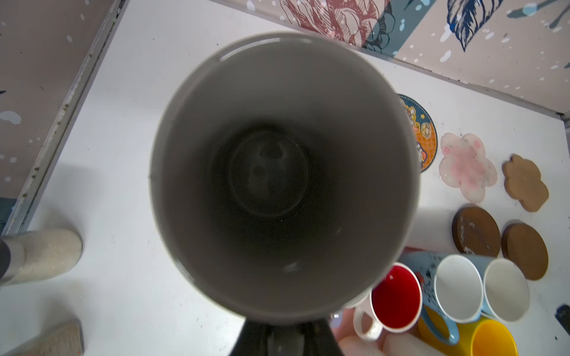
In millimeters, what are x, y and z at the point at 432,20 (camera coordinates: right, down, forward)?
(319, -308, 428)

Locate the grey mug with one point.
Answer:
(284, 173)

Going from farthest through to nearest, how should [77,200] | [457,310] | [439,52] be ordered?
1. [439,52]
2. [77,200]
3. [457,310]

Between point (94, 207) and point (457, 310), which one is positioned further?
point (94, 207)

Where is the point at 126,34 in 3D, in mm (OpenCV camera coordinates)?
(-296, -247, 377)

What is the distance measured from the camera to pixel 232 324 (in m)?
0.314

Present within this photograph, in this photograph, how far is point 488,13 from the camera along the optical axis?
15.76 inches

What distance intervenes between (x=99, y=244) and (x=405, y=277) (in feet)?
1.539

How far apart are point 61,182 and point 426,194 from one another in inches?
26.01

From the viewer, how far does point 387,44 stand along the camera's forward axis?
488 millimetres

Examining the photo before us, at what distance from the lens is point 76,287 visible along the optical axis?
0.946 ft

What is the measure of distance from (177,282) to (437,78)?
2.292 feet

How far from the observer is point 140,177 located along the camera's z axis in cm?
33.2

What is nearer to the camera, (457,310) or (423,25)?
(457,310)

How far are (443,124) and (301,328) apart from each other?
57.6cm

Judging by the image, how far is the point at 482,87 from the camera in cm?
54.9

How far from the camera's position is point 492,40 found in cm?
44.4

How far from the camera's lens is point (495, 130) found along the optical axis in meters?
0.501
